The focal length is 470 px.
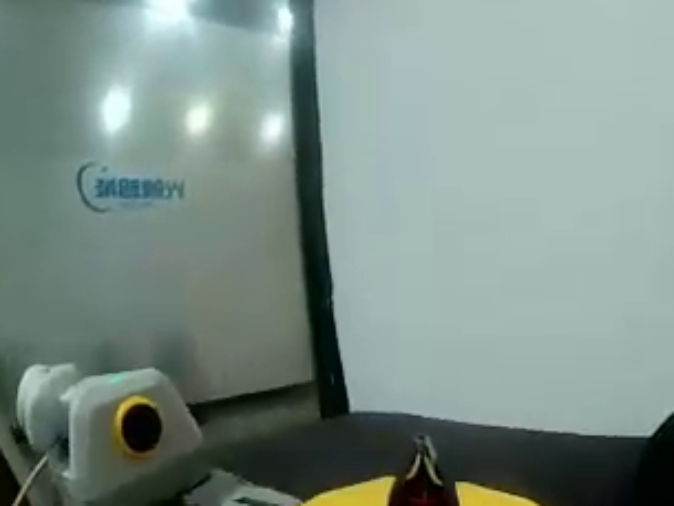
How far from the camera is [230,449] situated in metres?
0.802

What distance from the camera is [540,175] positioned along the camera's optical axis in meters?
0.666

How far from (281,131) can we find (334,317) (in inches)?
18.57

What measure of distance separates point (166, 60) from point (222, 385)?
2.396 feet

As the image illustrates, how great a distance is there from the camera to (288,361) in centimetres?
106.1

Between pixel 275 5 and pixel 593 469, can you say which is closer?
pixel 593 469

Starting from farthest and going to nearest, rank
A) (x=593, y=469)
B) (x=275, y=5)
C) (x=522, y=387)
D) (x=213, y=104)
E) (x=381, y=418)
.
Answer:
(x=275, y=5), (x=213, y=104), (x=381, y=418), (x=522, y=387), (x=593, y=469)

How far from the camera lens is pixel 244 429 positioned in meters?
0.968

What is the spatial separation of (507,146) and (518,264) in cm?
19.3

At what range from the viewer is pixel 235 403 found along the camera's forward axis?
3.175 feet

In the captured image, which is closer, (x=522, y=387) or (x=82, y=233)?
(x=522, y=387)

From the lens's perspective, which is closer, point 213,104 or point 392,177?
point 392,177

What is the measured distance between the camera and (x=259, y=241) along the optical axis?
1066 mm

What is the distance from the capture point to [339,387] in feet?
3.539

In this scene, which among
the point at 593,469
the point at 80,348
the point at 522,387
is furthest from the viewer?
the point at 80,348

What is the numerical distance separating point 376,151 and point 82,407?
873 mm

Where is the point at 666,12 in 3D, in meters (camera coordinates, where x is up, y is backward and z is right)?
(0.354, -0.478, 0.442)

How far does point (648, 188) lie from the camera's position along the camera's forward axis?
20.68 inches

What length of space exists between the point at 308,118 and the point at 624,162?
79.7 cm

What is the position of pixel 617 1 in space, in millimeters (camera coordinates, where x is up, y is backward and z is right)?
(389, -537, 398)

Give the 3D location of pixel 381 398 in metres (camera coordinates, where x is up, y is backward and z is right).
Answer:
(-0.316, -0.982, 0.089)

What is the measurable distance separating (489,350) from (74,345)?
2.530ft

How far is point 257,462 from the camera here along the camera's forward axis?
2.333ft
